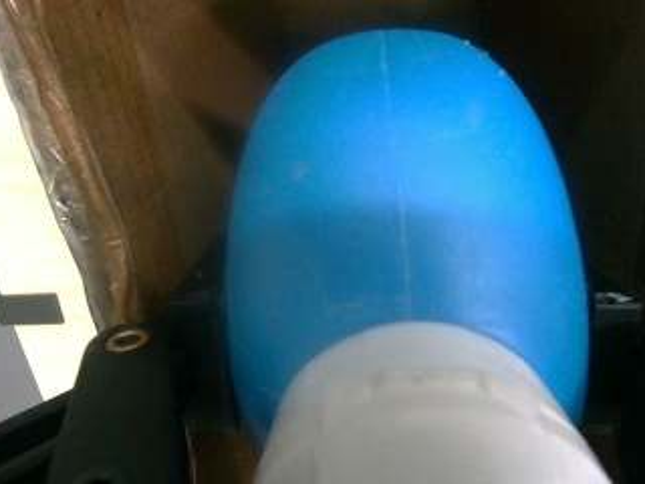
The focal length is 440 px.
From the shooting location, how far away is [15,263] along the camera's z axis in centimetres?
27.9

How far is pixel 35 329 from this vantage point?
296 millimetres

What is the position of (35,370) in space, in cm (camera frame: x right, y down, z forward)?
(-19.8, 8.8, 30.8)

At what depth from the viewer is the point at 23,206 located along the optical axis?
26.3cm

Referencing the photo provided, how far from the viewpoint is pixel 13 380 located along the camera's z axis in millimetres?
1125

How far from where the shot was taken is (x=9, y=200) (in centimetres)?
26.4

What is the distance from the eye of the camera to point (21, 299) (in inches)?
11.34

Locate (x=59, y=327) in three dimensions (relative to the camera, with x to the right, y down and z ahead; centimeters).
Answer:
(-17.2, 5.6, 29.2)

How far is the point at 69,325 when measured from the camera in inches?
11.45

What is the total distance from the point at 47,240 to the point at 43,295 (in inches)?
1.57

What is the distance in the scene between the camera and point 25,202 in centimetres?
26.2

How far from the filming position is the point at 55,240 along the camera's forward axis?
0.268 meters

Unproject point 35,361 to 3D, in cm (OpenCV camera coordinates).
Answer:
(-19.7, 8.2, 30.5)
